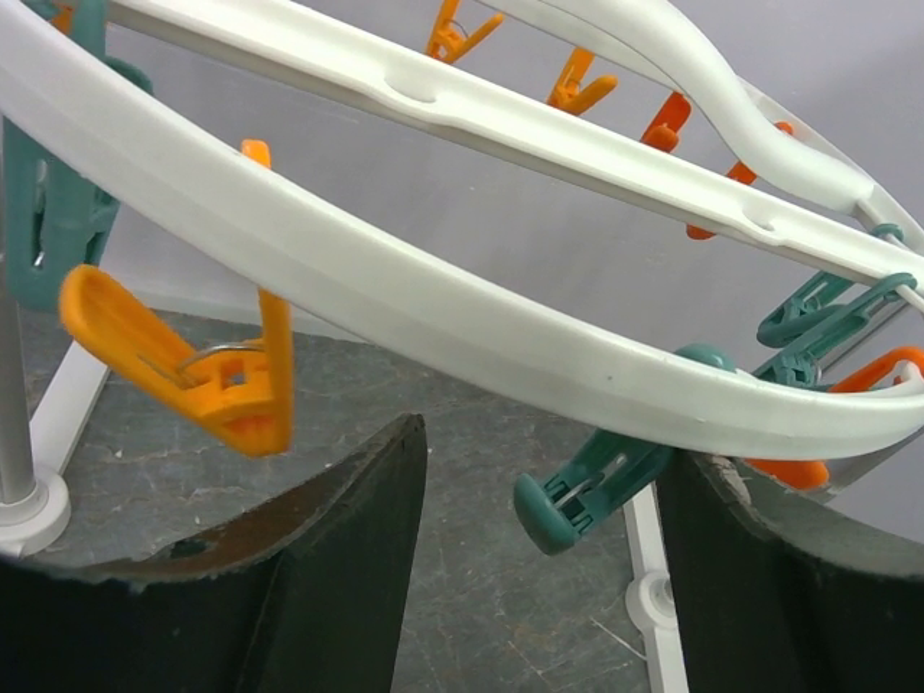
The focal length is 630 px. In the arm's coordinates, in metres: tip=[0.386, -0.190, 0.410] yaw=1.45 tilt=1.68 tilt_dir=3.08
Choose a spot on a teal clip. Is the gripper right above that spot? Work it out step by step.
Teal clip: at (620, 462)
Going straight down, the gripper lands: below the image
Offset right in the image ≈ 0.009 m
Offset up in the image ≈ -0.021 m (as if seen from straight overhead; perspective puts the point's pixel above the landing spot)
Image right, in the arm's axes = (cos(yaw), sin(yaw)) = (cos(1.45), sin(1.45)) = (0.121, 0.993)
Image up, in the arm's axes = (-sin(yaw), cos(yaw)) = (-0.993, 0.121)
Move = offset right * image right + offset up * image up = 0.009 * (0.121, 0.993) + (-0.021) * (-0.993, 0.121) = (0.022, 0.006) m
New position = tip + move = (0.386, -0.190) + (0.022, 0.006) = (0.408, -0.184) m
Length of the move = sqrt(0.022^2 + 0.006^2) = 0.023 m
Lined up (within 0.02 m)? 0.023 >= 0.02, so no
